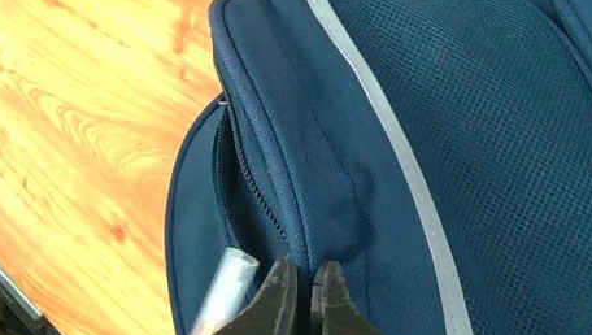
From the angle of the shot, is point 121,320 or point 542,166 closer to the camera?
point 542,166

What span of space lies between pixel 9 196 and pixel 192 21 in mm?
263

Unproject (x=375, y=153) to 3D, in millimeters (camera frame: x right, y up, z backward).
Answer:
(25, 4, -170)

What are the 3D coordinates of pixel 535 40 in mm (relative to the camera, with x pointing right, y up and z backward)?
(92, 48, -210)

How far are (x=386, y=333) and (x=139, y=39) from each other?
38.9 cm

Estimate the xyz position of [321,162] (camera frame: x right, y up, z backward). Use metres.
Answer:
(0.007, 0.001, -0.157)

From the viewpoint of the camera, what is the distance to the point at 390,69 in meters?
0.19

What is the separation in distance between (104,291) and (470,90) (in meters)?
0.39

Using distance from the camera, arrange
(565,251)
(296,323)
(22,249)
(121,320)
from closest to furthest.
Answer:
(296,323) → (565,251) → (121,320) → (22,249)

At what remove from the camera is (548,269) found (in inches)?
7.24

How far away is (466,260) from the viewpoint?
18.0 centimetres

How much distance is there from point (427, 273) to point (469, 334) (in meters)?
0.02

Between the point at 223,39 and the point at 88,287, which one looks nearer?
the point at 223,39

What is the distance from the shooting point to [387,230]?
0.16 meters

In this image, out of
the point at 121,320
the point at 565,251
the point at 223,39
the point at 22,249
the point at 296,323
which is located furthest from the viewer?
the point at 22,249

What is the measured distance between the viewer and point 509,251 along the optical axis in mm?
184

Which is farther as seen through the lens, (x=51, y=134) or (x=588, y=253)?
(x=51, y=134)

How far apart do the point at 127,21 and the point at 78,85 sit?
0.08m

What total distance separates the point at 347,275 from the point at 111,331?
380 millimetres

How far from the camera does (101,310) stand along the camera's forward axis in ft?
1.57

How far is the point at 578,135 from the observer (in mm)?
198

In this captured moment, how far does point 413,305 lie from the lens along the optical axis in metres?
0.16

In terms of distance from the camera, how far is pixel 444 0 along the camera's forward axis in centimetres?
20.6
